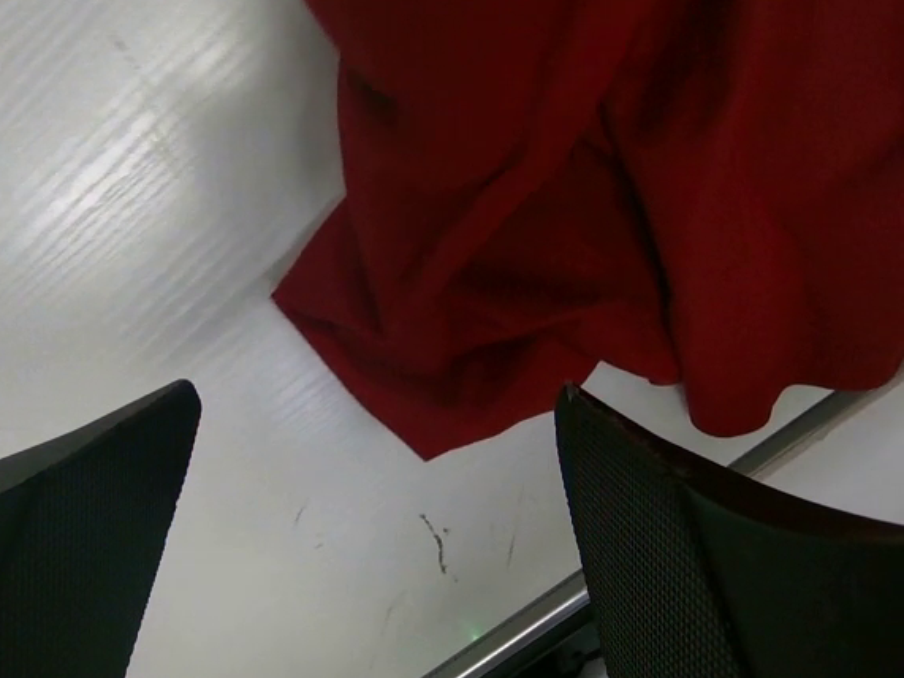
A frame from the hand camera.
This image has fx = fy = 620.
The maroon cloth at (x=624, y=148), left of the hand or right of it? Reply in plain English.
Answer:
Looks like right.
How far is the maroon cloth from me, looking through this camera? Reply in plain English.
Answer:
Close to 8.2 inches.
